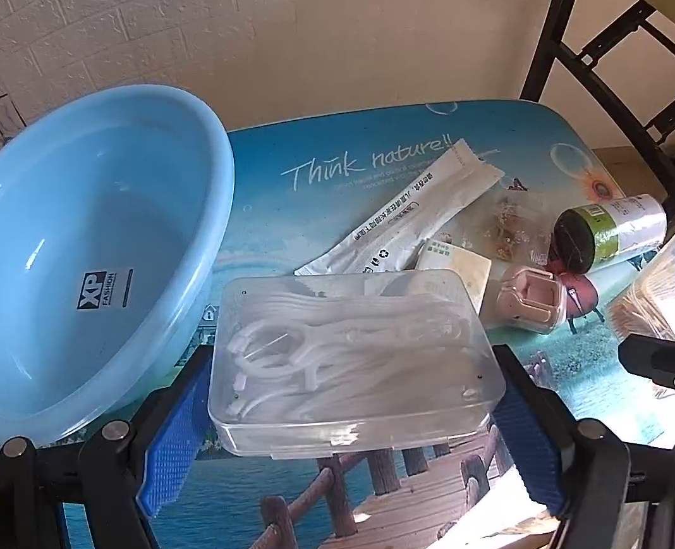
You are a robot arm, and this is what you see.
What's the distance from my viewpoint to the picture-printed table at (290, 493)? 190mm
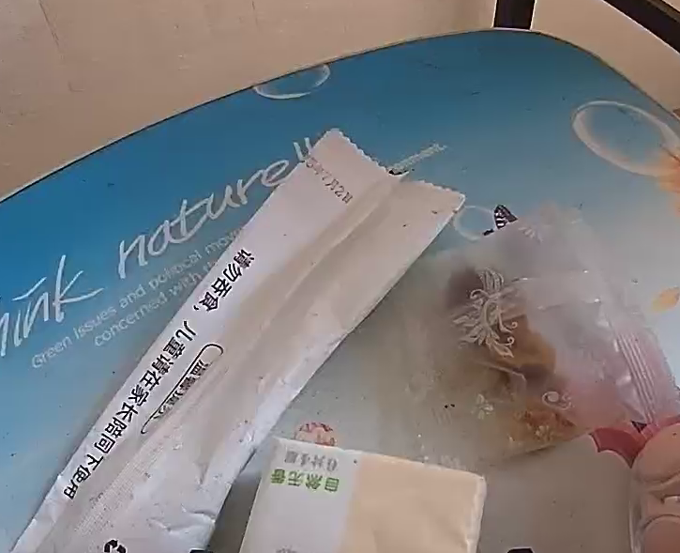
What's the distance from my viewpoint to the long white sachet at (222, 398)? 129mm
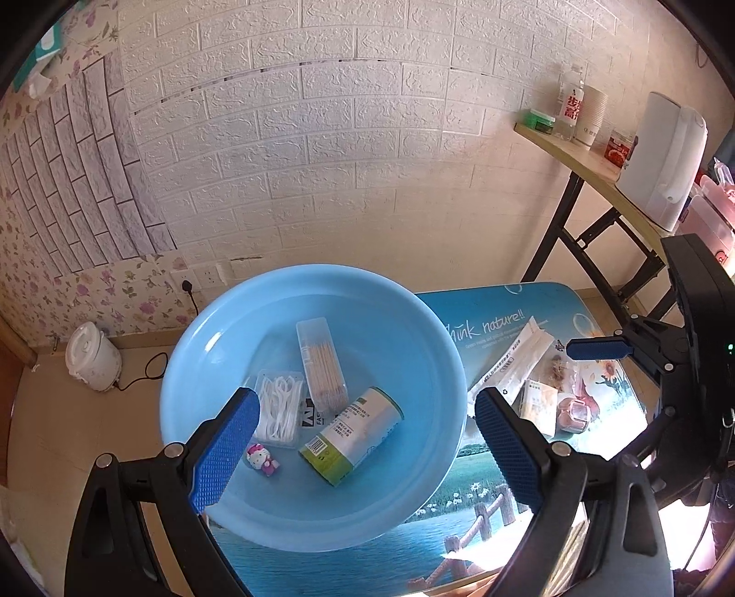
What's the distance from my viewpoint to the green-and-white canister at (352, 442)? 217mm
